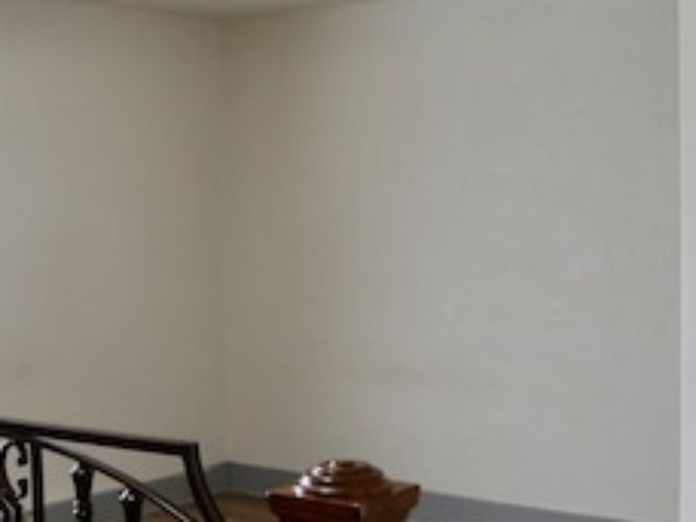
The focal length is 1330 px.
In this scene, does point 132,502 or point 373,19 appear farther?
point 373,19

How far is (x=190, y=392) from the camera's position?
256 inches

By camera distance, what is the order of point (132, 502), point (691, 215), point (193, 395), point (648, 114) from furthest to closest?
1. point (193, 395)
2. point (648, 114)
3. point (691, 215)
4. point (132, 502)

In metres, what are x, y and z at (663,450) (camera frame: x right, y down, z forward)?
(1.24, 0.76, 5.52)

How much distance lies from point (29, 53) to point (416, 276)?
6.53 feet

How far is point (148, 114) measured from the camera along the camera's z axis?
621cm

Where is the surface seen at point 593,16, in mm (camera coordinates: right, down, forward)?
(980, -990, 5562)

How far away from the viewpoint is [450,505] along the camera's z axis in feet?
19.7

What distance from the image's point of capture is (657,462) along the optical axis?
5.54m

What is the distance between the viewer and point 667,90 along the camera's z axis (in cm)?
544

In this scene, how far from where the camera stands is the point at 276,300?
6542 mm

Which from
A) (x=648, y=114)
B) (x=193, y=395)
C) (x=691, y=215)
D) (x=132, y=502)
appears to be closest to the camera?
(x=132, y=502)

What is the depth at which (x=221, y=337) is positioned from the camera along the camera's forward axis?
669 centimetres

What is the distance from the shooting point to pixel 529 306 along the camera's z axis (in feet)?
19.0

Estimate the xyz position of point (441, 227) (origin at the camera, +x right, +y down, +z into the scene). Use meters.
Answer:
(0.40, -0.15, 6.00)

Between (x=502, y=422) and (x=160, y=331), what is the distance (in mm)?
1656

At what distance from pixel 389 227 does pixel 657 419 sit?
145cm

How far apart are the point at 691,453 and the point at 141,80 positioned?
339 centimetres

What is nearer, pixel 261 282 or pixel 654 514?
pixel 654 514

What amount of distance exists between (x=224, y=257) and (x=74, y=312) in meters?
1.05

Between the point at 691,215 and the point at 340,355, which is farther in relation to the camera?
the point at 340,355

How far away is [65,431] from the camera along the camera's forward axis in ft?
8.28

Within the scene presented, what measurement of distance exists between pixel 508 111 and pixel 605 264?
0.77m
